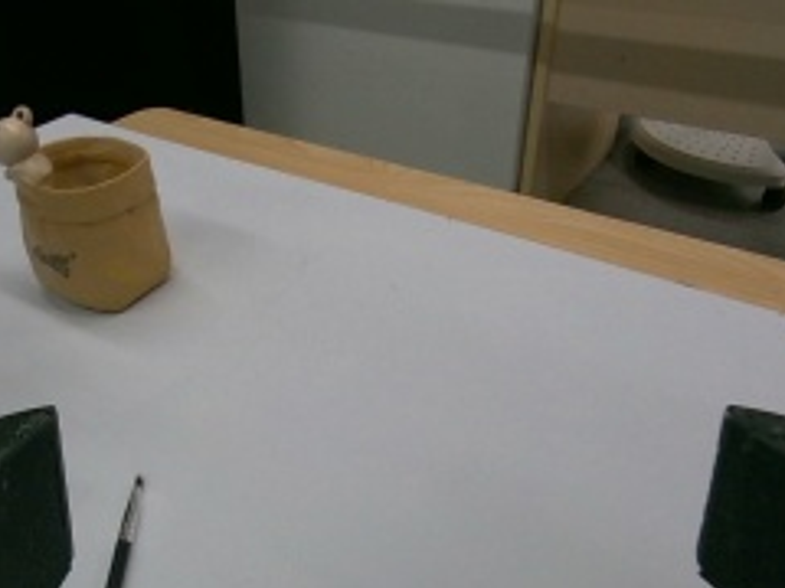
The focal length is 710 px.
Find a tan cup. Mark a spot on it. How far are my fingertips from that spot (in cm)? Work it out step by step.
Where the fingertips would meet: pixel (375, 432), depth ≈ 11.2 cm
Tan cup: pixel (93, 207), depth ≈ 36.9 cm
Ahead = object depth - fingertip depth = 36.9 - 11.2 = 25.7 cm
Right of the fingertips ≈ -12.6 cm
Down from the fingertips ≈ -10.2 cm
Distance = sqrt(ahead^2 + right^2 + down^2) = sqrt(25.7^2 + (-12.6)^2 + (-10.2)^2) = 30.4 cm
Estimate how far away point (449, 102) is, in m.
1.491
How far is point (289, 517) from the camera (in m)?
0.289
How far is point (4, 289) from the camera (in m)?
0.437
